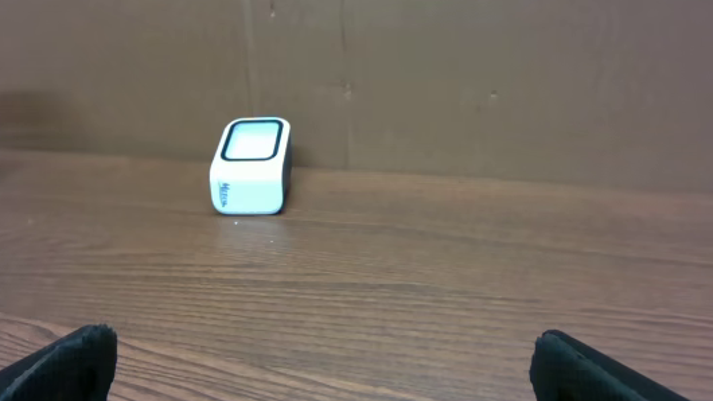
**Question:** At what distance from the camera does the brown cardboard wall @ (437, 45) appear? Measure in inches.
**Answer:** 21.6 inches or so.

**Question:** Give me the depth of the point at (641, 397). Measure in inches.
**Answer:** Depth: 2.7 inches.

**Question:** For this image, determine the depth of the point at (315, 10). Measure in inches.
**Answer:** It's 22.2 inches away.

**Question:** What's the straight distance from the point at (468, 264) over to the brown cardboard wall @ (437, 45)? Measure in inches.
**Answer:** That's roughly 11.1 inches.

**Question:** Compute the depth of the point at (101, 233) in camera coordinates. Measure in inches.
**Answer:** About 19.6 inches from the camera.

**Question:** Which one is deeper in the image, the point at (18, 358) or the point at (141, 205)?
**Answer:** the point at (141, 205)

